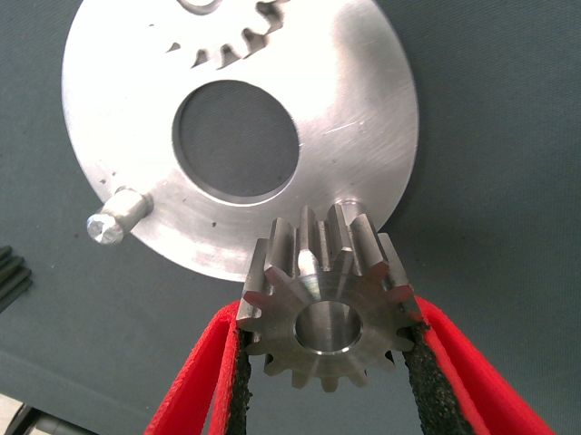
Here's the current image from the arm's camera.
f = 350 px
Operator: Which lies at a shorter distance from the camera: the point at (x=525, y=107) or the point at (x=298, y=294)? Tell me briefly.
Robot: The point at (x=298, y=294) is closer to the camera.
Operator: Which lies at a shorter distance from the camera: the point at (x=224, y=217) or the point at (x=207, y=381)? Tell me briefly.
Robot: The point at (x=207, y=381) is closer to the camera.
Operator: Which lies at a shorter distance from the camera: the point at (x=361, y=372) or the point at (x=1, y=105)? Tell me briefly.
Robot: The point at (x=361, y=372) is closer to the camera.
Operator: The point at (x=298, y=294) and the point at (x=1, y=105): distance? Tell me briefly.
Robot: My estimate is 15.1 centimetres.
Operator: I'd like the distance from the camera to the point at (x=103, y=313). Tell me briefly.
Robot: Close to 20.1 centimetres.
